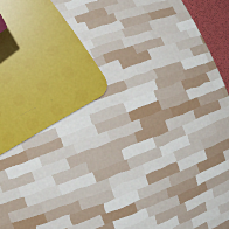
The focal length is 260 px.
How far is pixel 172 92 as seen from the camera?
0.23 metres

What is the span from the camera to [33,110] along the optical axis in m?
0.21

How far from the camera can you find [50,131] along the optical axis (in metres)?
0.21

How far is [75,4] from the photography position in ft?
0.75

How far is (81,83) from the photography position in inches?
8.49

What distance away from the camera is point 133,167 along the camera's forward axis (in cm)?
21.2

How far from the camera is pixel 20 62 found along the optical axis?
0.21 meters

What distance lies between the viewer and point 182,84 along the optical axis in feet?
0.76

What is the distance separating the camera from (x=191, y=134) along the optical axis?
22.5 centimetres
